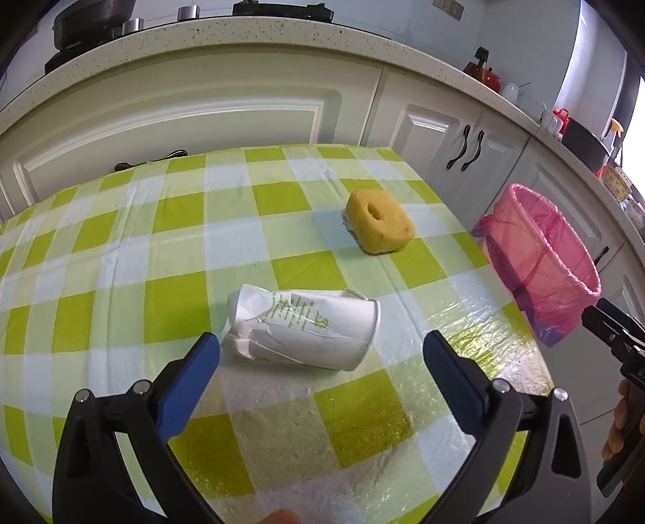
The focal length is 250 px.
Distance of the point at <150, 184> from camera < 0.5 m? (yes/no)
yes
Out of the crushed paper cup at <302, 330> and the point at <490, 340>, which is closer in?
the crushed paper cup at <302, 330>
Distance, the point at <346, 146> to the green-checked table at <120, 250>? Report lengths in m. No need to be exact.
0.37 m
